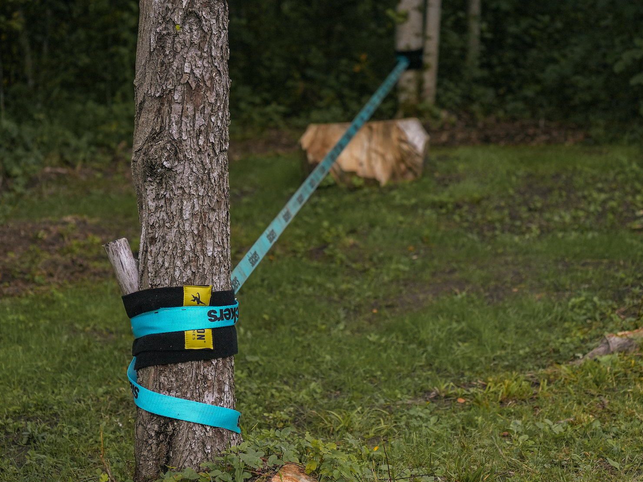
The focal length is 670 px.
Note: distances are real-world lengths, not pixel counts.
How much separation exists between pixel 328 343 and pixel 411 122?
4243 mm

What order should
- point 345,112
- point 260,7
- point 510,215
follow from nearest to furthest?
point 510,215 → point 345,112 → point 260,7

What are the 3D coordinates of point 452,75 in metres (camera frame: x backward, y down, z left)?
(-11.98, -2.97, -2.35)

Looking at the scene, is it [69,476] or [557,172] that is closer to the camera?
[69,476]

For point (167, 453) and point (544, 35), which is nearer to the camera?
point (167, 453)

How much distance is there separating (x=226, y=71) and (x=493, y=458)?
77.9 inches

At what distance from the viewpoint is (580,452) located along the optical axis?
2932 millimetres

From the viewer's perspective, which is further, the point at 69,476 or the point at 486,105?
the point at 486,105

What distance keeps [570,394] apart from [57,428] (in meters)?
2.57

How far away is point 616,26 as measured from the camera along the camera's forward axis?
872 centimetres

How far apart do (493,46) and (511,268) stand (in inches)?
358

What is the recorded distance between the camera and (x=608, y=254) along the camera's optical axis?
5193 mm

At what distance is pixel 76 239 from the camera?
19.7 ft

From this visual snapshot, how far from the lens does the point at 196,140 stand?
2.40m

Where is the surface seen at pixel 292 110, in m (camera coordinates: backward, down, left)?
(-12.22, -2.39, 0.54)

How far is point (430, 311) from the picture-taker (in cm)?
457

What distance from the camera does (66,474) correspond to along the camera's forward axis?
287 centimetres

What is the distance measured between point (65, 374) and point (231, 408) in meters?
1.65

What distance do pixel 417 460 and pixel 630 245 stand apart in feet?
10.6

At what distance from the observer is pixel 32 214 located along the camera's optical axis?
6.74 meters

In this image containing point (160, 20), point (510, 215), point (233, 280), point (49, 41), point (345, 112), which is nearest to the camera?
point (160, 20)

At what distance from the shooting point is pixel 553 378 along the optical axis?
3.68 m

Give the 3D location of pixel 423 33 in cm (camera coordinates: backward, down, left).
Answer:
(-1005, -314, -154)
